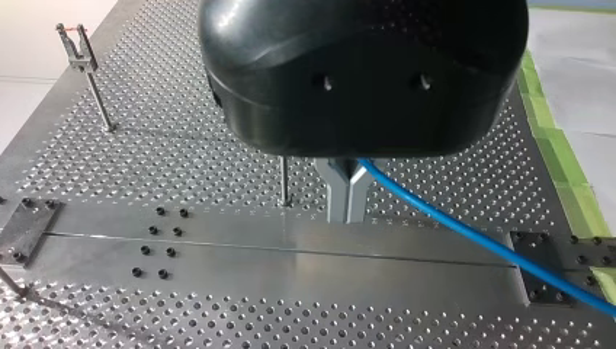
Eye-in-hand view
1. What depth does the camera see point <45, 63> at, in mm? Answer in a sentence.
Seen from the camera, point <45, 63> lies at a depth of 1813 millimetres.
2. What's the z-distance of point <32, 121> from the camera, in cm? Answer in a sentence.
The distance between the lens and point <32, 121> is 69 centimetres.
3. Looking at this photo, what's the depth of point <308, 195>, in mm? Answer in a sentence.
Seen from the camera, point <308, 195> lies at a depth of 601 millimetres.
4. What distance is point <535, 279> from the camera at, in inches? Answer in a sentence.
From the lens, point <535, 279> is about 20 inches away.
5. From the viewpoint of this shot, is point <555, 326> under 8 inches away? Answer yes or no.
No.
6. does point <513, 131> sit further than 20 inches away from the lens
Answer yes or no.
Yes.
